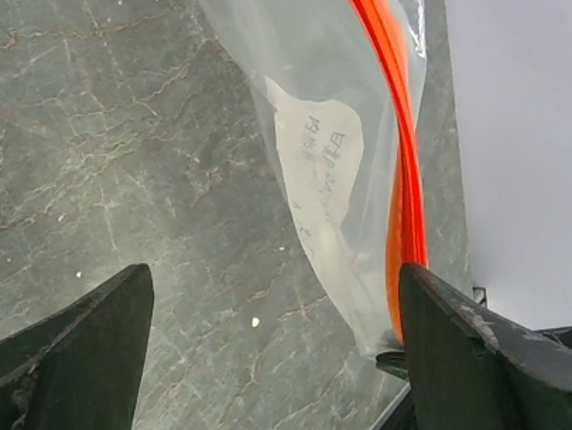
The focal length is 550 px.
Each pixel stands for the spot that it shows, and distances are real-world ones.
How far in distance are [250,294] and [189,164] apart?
0.095 metres

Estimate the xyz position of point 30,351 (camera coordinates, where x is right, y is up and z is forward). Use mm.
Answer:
(-42, -22, 90)

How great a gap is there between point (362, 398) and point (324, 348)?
8.3cm

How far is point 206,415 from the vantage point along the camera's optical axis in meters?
0.316

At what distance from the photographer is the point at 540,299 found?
29.13 inches

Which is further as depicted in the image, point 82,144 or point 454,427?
point 82,144

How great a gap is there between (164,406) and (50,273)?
9.9cm

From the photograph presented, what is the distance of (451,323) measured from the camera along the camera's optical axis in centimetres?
10.3

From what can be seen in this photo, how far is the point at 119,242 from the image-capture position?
0.266 metres

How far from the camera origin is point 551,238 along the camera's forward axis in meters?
0.711

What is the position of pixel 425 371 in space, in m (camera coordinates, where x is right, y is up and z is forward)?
(0.030, -0.034, 0.121)

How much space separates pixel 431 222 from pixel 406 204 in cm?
49.5

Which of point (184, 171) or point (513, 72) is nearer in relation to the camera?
point (184, 171)

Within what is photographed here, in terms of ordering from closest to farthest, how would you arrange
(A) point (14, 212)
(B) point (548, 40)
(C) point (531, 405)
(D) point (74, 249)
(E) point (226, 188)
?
(C) point (531, 405), (A) point (14, 212), (D) point (74, 249), (E) point (226, 188), (B) point (548, 40)

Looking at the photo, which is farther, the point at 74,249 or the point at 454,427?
the point at 74,249

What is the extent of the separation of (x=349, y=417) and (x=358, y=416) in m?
0.015

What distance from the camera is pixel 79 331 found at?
0.098m

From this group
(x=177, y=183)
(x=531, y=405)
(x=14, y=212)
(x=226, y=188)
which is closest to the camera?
(x=531, y=405)

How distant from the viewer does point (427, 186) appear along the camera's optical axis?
0.616m

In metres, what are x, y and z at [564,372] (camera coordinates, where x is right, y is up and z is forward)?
(0.040, -0.022, 0.079)

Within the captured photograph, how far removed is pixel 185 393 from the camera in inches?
11.88

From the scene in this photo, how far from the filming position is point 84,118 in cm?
25.1

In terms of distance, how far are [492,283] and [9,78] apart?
2.279 feet
